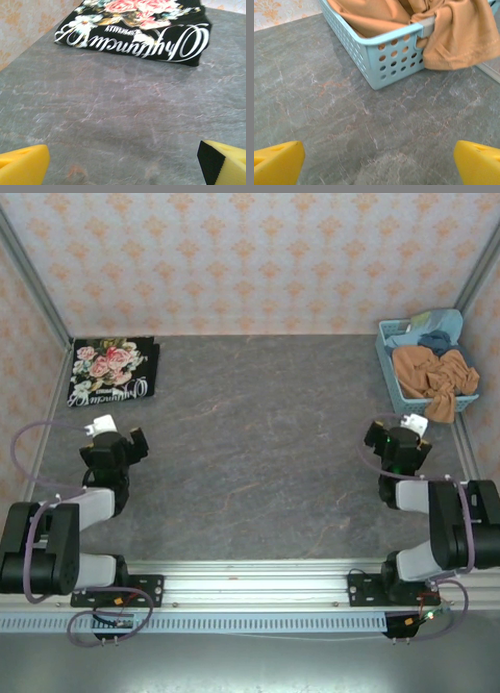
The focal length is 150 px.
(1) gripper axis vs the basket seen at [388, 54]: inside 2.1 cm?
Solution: No
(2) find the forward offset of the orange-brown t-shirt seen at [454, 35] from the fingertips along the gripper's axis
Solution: 9.2 cm
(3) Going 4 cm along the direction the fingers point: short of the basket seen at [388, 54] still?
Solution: Yes
